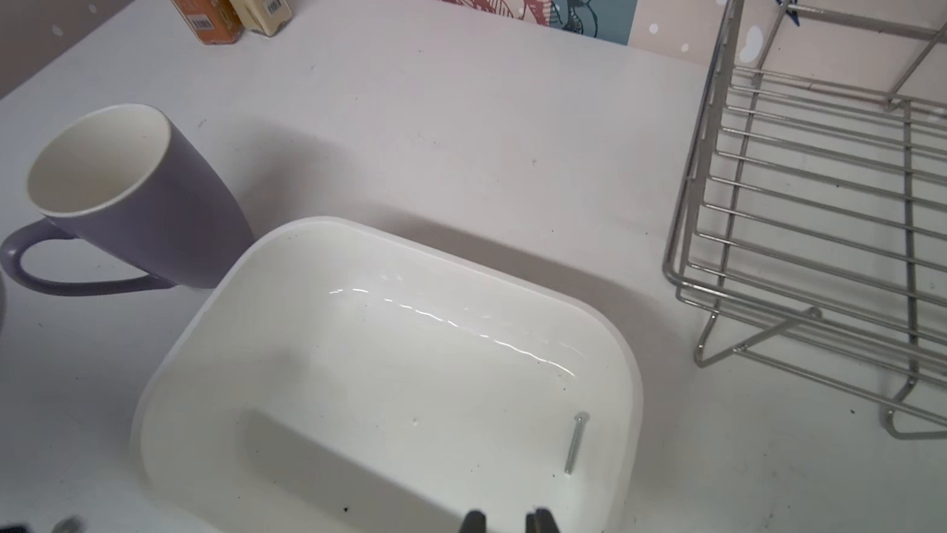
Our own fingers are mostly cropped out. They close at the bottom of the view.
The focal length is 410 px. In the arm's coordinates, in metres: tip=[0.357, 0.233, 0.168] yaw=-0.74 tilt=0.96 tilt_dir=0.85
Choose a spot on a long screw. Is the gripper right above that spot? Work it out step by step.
Long screw: at (575, 444)
Where the gripper would land: (512, 532)
Gap right in the picture ~ 0.039 m
Gap up in the picture ~ 0.045 m
Picture right, in the arm's axes = (cos(yaw), sin(yaw)) = (cos(-0.74), sin(-0.74)) = (0.738, -0.674)
Picture up, in the arm's axes = (-sin(yaw), cos(yaw)) = (0.674, 0.738)
Move = gap right * picture right + gap up * picture up = 0.039 * (0.738, -0.674) + 0.045 * (0.674, 0.738) = (0.059, 0.007) m
New position = tip + move = (0.357, 0.233) + (0.059, 0.007) = (0.416, 0.240) m
Distance to move = sqrt(0.059**2 + 0.007**2) = 0.059 m
Lined up (within 0.02 m)? 0.059 >= 0.02, so no
